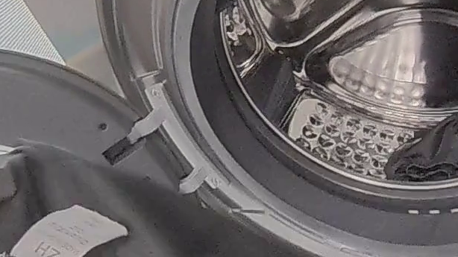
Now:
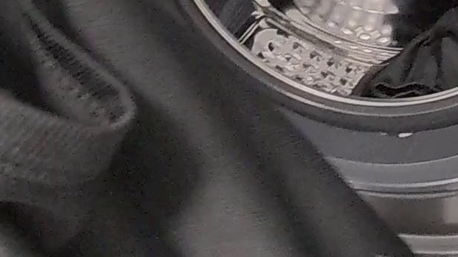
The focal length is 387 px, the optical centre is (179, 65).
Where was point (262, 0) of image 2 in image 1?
[302, 74]
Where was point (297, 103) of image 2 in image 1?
[338, 187]
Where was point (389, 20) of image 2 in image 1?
[418, 87]
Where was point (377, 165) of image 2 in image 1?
[410, 244]
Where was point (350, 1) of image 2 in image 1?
[381, 72]
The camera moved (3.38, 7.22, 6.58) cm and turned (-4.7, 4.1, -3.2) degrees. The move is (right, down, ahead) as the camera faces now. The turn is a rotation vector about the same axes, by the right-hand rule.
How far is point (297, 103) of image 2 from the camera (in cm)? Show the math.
Match in image 1: (338, 187)
Lens distortion: too large to triangulate
Estimated depth ~ 32.8 cm
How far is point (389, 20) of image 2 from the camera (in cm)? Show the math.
Match in image 1: (418, 87)
Lens distortion: too large to triangulate
Estimated depth ~ 49.5 cm
